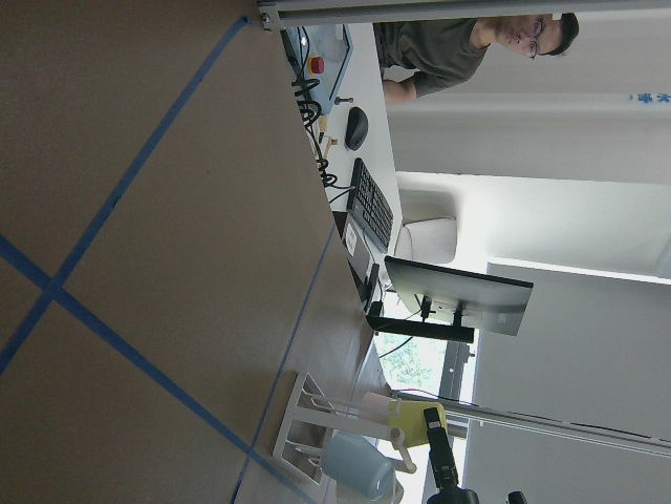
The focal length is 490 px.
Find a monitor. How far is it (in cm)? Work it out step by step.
Location: (459, 298)
Endpoints: (393, 286), (525, 310)
Size in the image = √((525 − 393)² + (310 − 286)²) = 134 px
True size ≈ 31.4 cm
Depth = focal length × true size ÷ size in the image = 490 × 31.4 ÷ 134 = 114.8 cm
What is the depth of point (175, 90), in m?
0.428
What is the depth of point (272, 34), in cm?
57.2
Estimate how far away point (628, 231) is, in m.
2.364
